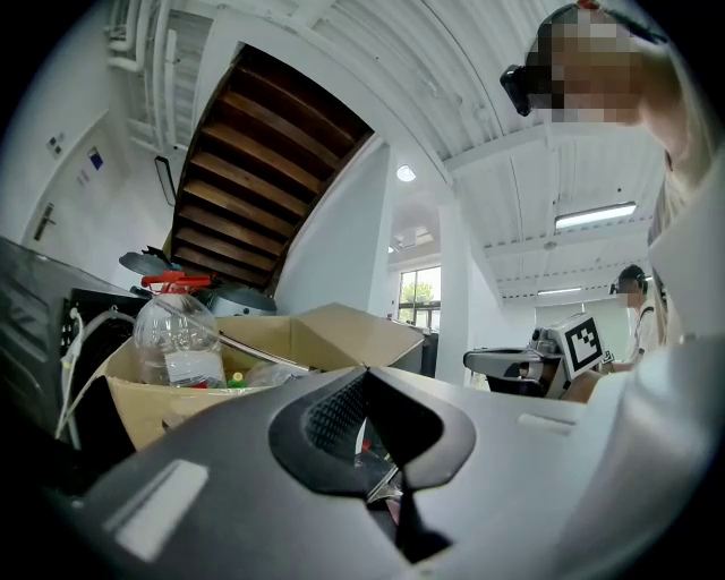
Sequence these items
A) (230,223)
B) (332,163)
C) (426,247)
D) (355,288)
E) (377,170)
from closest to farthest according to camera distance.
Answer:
(355,288) < (377,170) < (332,163) < (230,223) < (426,247)

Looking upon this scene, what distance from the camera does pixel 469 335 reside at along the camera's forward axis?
45.30 inches

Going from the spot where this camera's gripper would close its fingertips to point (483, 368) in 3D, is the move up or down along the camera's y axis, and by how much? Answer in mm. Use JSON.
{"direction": "down", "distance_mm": 58}

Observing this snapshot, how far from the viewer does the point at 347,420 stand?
8.1 cm

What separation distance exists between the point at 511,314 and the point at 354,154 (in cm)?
630.3

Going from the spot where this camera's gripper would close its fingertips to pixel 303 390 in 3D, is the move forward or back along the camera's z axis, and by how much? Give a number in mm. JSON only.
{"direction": "back", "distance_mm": 34}

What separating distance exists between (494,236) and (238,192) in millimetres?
3375

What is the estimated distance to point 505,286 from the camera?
148.40 inches

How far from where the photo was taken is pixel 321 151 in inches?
45.51

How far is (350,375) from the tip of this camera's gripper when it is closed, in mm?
23

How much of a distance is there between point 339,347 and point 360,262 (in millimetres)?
536

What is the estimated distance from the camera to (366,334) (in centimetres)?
56.6

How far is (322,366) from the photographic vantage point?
21.82 inches

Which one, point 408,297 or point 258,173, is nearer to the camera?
point 258,173

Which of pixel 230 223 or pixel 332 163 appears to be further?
pixel 230 223

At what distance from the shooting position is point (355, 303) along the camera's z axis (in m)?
0.852

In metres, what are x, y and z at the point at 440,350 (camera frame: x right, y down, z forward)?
(0.595, 0.501, 1.250)

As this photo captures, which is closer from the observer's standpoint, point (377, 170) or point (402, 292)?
point (377, 170)

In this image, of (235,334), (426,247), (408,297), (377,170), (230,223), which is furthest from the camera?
(408,297)

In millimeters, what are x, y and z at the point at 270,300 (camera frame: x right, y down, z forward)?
(-728, 101, 1210)

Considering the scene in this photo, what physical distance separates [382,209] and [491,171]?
1476 mm

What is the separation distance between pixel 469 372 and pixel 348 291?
111.6cm

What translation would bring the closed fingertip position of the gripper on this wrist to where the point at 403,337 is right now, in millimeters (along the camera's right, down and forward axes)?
(119, 109, 432)

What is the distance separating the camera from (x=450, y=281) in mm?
1362

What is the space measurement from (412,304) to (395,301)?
457mm

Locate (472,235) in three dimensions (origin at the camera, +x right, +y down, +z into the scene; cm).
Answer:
(158.4, -77.5, 221.4)

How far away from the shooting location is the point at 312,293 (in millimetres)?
1250
